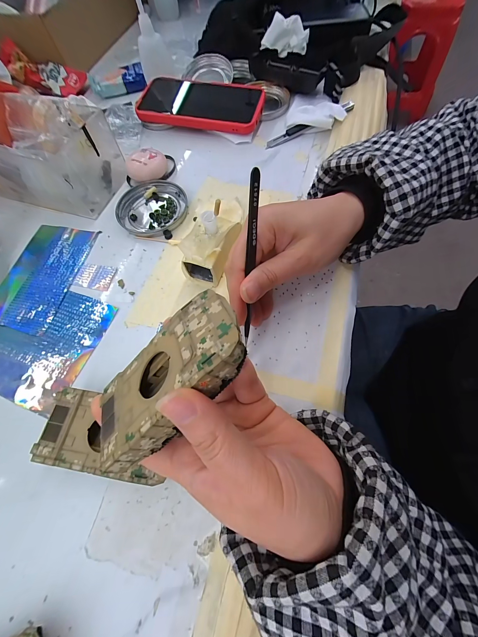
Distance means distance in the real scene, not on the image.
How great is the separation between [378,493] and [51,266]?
1.091ft

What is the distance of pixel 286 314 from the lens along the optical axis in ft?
0.754

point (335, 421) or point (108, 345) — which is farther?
point (108, 345)

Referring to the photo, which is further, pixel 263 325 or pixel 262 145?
pixel 262 145

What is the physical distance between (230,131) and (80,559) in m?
0.443

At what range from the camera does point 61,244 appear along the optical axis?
11.13 inches

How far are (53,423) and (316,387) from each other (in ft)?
0.642

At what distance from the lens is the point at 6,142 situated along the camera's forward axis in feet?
0.986

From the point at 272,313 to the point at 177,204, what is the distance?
17.6cm

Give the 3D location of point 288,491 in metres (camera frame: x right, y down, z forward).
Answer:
(0.021, 0.074, 0.109)

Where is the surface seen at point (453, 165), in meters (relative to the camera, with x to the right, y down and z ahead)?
(0.205, -0.147, 0.233)

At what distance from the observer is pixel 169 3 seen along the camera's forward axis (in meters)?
0.489

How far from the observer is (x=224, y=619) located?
15.3 centimetres

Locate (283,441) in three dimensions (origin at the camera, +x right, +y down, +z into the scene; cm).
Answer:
(2.7, 7.4, 15.2)

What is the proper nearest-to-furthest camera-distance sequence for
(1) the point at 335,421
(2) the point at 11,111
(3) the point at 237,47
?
1. (1) the point at 335,421
2. (2) the point at 11,111
3. (3) the point at 237,47

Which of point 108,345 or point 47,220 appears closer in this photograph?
point 108,345

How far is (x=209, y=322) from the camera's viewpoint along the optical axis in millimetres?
124

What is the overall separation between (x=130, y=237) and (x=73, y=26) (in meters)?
0.427

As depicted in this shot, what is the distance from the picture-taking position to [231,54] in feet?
1.305

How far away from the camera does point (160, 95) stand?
0.393 meters

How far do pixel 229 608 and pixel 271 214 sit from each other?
250 millimetres

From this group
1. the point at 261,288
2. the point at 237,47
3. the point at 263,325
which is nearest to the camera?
the point at 261,288

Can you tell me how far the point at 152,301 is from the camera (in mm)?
247
